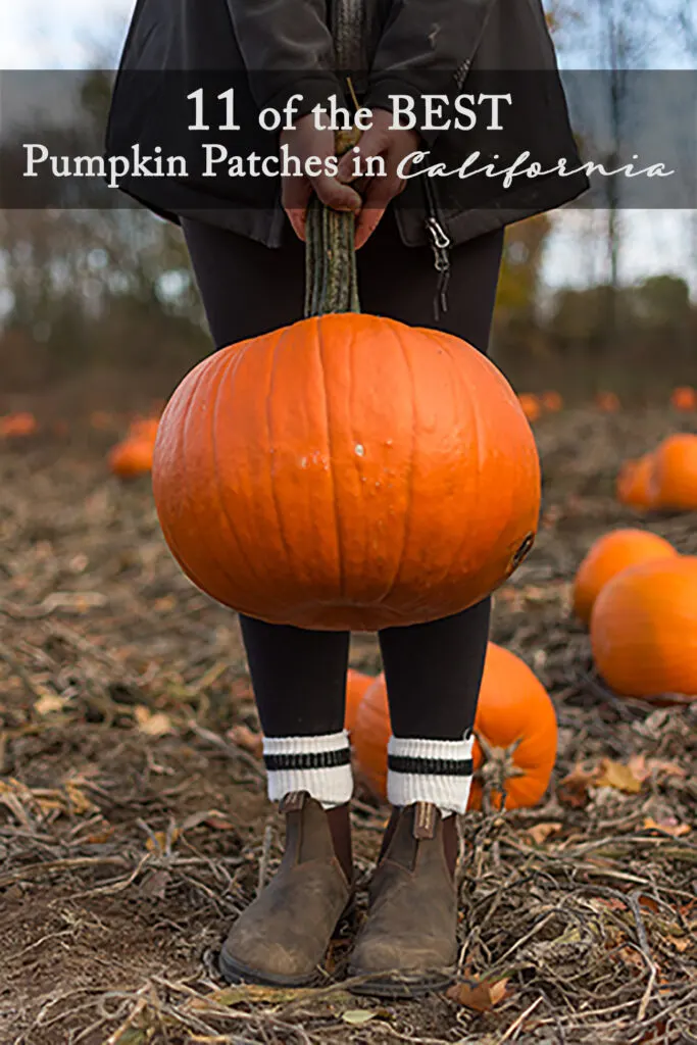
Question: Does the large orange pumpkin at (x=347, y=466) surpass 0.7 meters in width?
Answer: nope

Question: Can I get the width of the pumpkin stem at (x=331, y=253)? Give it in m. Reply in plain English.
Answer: To fit around the pumpkin stem at (x=331, y=253), the fingers should spread 0.04 meters.

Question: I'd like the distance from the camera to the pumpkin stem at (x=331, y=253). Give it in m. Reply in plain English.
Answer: The scene depth at the pumpkin stem at (x=331, y=253) is 1.49 meters.

